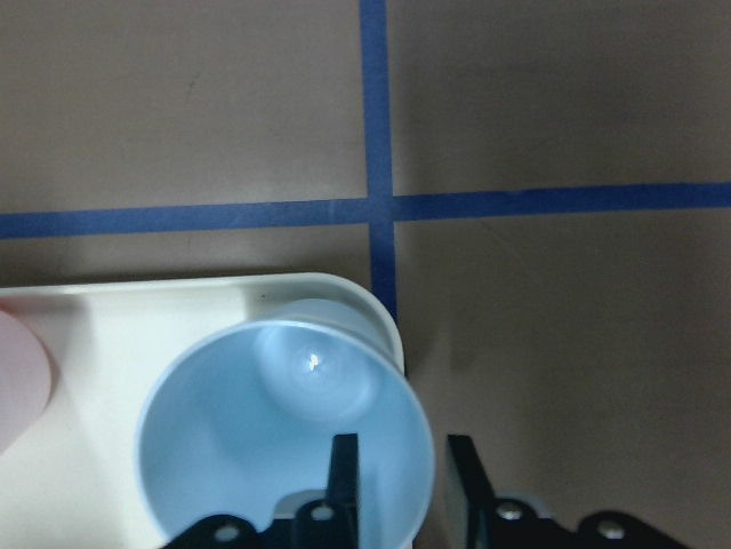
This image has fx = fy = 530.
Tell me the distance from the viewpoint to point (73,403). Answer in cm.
22.0 cm
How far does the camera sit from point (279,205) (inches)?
8.2 in
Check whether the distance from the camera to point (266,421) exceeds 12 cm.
yes
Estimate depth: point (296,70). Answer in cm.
20.1 cm
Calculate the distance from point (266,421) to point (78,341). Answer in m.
0.085 m
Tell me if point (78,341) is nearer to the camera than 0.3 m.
yes
